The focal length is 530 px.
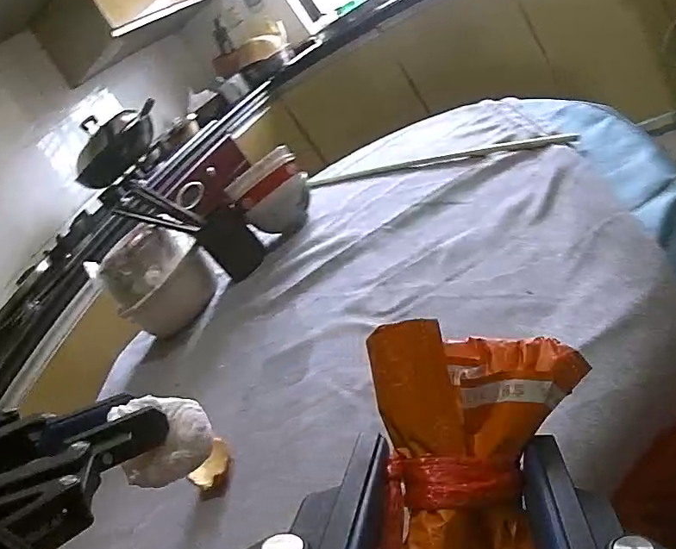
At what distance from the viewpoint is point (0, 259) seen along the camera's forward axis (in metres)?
1.36

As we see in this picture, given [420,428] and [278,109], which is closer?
[420,428]

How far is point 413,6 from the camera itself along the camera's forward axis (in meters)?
1.50

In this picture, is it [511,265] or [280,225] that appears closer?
[511,265]

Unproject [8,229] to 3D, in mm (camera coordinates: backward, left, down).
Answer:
(-1410, 1035, -150)

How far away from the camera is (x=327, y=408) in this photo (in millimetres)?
413

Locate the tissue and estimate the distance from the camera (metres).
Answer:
(172,442), 0.231 metres

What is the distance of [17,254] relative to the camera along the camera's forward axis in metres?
1.42

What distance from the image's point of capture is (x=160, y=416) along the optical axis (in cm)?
23.0

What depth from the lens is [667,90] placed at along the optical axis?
1.38 meters

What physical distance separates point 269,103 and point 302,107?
12.2 cm

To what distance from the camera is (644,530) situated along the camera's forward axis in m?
0.25

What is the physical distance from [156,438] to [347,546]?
0.17 m

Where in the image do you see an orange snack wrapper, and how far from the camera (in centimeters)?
(471,442), 11.0 centimeters

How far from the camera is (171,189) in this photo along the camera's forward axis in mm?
1268

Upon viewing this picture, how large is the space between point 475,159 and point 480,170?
0.04m

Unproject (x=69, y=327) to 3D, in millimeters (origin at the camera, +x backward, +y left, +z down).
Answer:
(-932, 527, 92)

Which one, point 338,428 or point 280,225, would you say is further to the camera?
point 280,225

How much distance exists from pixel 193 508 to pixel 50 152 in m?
1.61
